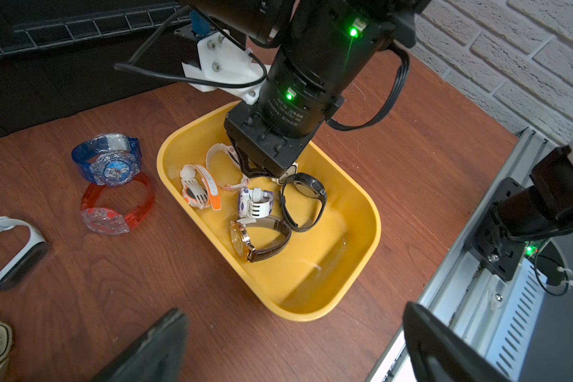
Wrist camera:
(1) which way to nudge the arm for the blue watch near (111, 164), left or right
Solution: left
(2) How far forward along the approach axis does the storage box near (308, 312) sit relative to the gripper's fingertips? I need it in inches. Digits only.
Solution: 2.8
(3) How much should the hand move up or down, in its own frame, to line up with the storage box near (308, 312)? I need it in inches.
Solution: 4.1 down
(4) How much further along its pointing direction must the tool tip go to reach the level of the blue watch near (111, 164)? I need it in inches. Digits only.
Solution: 6.5
